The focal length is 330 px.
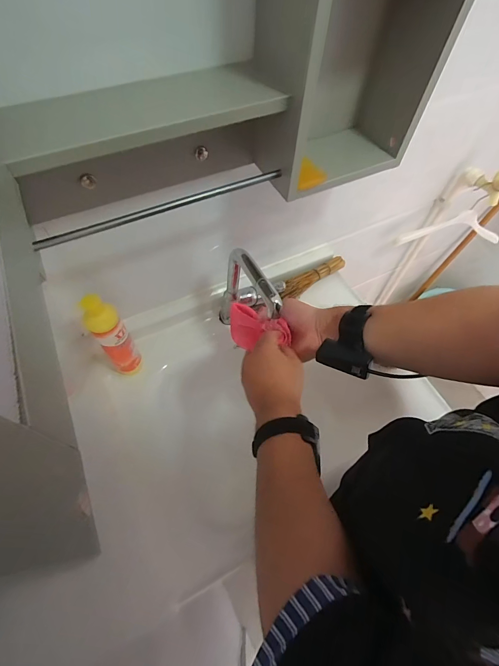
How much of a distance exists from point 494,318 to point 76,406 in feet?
2.215

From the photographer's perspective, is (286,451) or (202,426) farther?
(202,426)

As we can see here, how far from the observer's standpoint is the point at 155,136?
344 mm

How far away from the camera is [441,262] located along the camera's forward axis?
4.434 feet

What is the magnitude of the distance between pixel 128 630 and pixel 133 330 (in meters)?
0.498

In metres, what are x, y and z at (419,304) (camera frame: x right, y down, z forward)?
(0.203, -0.035, 0.400)

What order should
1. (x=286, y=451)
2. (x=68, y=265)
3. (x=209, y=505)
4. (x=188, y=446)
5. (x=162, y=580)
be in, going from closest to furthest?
(x=286, y=451) → (x=162, y=580) → (x=68, y=265) → (x=209, y=505) → (x=188, y=446)

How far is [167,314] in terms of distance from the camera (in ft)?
2.417

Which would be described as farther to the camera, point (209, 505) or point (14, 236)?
point (209, 505)

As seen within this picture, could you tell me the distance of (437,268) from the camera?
1.374 m

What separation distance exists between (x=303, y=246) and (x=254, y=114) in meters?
0.522

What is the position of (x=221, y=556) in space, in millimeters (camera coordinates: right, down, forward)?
(-47, 372, 556)

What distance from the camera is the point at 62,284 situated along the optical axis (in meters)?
0.575

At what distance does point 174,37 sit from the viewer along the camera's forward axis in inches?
15.37

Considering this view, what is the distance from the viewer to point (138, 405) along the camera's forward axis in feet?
2.302

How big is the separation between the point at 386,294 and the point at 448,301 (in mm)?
1122

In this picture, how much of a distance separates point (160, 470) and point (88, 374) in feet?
0.792

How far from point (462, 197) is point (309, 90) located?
0.619 m

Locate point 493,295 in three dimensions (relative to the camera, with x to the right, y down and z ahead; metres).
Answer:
(0.261, -0.040, 0.358)

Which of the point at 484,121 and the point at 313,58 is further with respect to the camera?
the point at 484,121

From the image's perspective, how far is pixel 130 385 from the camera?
709 millimetres

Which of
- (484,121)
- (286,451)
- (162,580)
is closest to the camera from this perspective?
(286,451)

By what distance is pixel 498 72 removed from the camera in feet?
2.738
